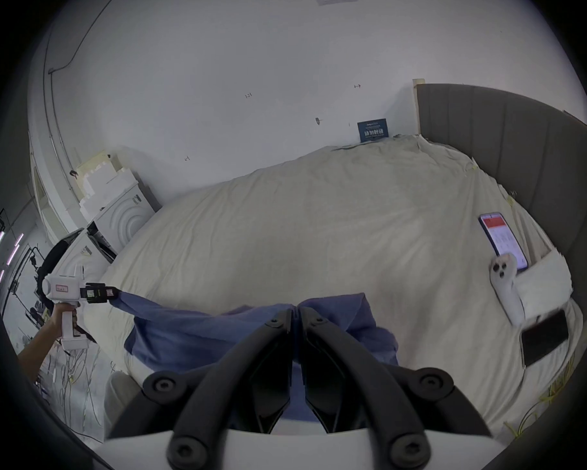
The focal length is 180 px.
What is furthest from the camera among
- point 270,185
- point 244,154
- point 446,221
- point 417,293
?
point 244,154

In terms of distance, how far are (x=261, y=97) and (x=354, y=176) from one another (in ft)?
2.46

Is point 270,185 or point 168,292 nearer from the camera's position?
point 168,292

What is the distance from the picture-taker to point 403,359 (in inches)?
7.54

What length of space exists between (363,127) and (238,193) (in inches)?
31.27

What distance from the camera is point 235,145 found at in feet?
3.50

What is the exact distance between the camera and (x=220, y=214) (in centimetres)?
72.9

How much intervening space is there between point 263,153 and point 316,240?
0.88 m

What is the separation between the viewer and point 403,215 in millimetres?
380

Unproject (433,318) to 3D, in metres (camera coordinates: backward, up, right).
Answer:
(-0.211, -0.132, 0.217)

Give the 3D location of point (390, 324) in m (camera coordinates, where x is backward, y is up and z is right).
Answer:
(-0.239, -0.140, 0.151)

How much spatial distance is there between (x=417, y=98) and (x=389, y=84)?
18.4cm

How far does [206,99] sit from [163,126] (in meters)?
0.45

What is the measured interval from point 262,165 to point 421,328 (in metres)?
1.18

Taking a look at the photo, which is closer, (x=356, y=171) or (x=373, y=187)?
(x=373, y=187)

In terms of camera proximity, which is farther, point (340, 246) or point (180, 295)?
point (180, 295)

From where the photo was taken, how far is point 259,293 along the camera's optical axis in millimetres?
373

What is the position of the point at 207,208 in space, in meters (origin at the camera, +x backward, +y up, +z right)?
(-0.843, 0.129, -0.428)

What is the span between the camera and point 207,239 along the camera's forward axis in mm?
608

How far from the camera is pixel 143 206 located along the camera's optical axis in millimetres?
1266

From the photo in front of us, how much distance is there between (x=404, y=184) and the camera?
458 millimetres

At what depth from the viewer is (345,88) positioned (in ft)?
2.49

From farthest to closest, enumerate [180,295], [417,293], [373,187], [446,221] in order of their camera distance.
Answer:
[373,187], [180,295], [446,221], [417,293]
